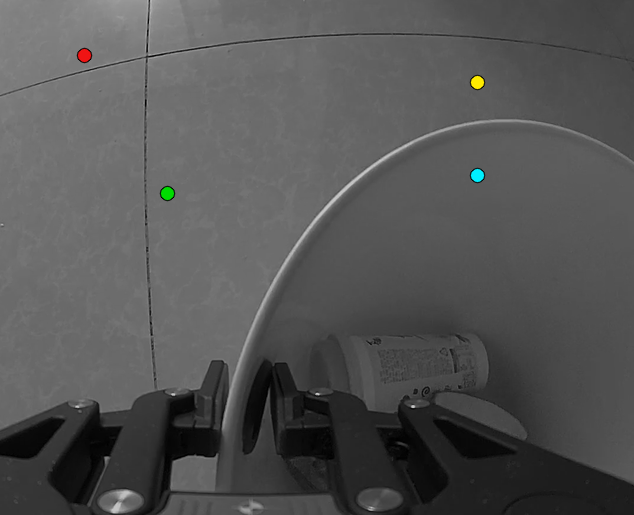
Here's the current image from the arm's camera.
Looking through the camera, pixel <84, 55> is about 46.4cm away.
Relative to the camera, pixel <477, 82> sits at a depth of 50.3cm.
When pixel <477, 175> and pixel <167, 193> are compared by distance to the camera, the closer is pixel <477, 175>.
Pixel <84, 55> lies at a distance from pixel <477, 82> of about 50.0cm.
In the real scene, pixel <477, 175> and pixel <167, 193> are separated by 32.7cm, point to point.
